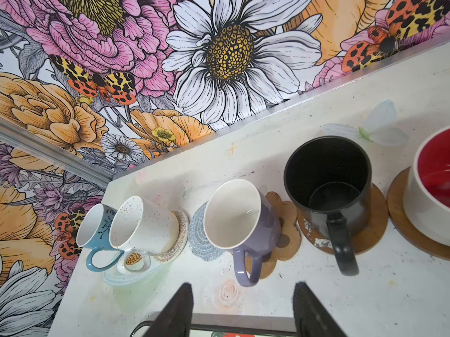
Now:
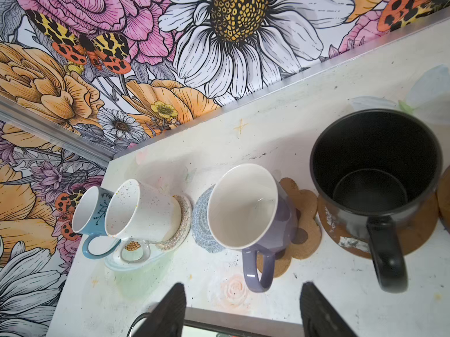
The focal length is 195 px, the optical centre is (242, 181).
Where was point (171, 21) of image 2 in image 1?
[173, 64]
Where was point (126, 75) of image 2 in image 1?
[131, 106]
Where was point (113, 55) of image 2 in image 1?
[120, 90]
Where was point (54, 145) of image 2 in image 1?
[58, 168]
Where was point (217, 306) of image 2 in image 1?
[212, 309]
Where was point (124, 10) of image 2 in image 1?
[134, 55]
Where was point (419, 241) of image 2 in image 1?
[375, 238]
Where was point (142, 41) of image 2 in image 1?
[147, 78]
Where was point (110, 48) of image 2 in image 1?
[119, 84]
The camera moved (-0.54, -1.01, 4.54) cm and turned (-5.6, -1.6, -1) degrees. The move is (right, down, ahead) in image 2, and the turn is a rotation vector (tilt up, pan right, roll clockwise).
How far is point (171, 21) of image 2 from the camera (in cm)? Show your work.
In image 1: (173, 64)
Lens distortion: small, but non-square pixels can throw off triangulation
Estimated depth ~ 31.9 cm
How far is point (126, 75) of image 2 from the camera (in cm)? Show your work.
In image 1: (131, 106)
Lens distortion: small, but non-square pixels can throw off triangulation
Estimated depth ~ 41.6 cm
